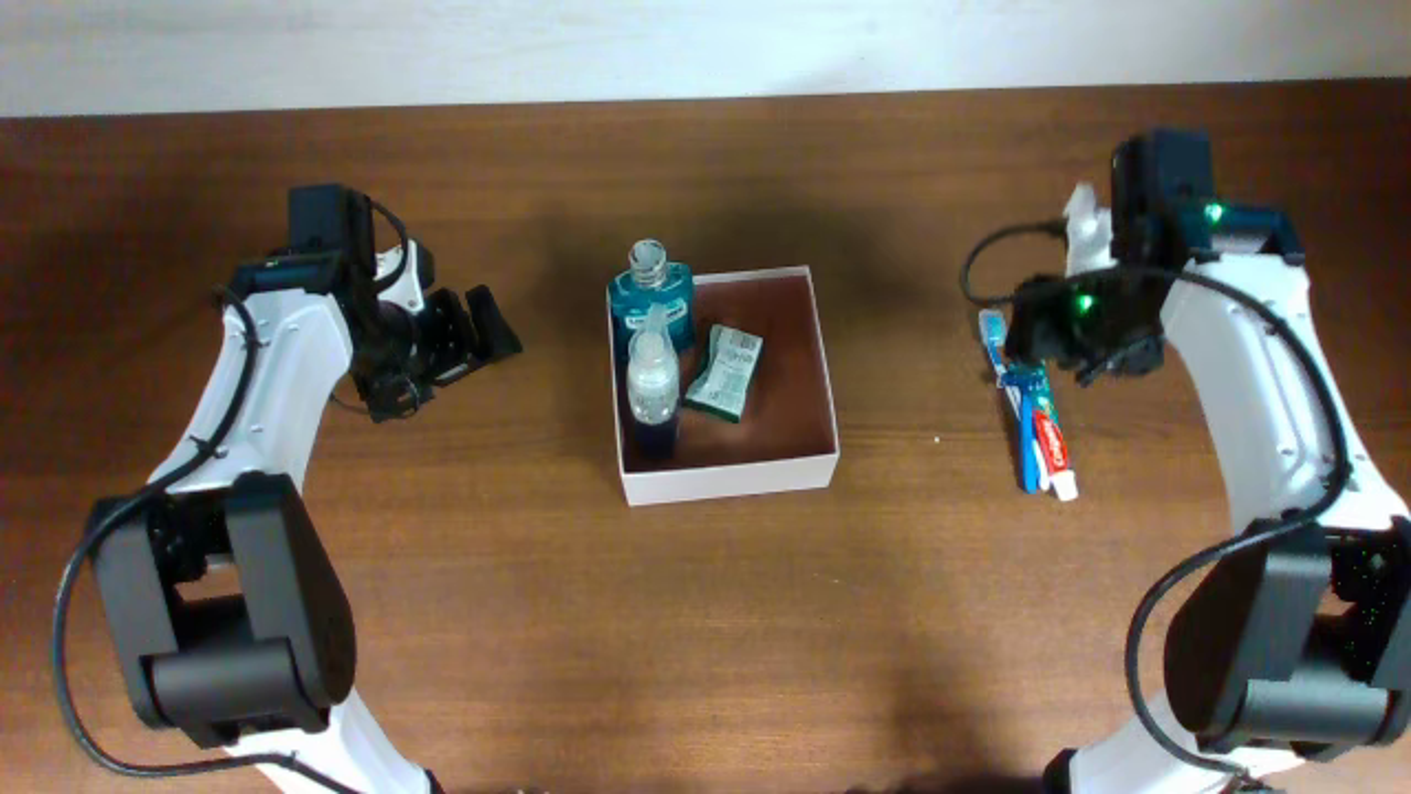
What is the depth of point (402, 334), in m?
0.76
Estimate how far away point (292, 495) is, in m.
0.47
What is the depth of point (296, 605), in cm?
47.1
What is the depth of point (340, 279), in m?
0.64
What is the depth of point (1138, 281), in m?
0.62
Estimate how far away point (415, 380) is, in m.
0.80
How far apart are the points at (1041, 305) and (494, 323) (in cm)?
42.6
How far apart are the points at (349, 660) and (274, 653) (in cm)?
5.1
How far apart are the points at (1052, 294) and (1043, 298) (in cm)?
0.8
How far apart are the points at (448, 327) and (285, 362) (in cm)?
24.7
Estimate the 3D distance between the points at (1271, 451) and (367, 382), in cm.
64.4
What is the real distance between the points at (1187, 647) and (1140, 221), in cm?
24.9
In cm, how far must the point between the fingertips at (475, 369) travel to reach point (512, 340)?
5.2
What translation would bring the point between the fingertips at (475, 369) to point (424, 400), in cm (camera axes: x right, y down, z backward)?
-4.3, 2.8, 0.8
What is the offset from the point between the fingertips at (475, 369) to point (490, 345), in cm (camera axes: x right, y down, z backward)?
3.4, -1.7, 9.3
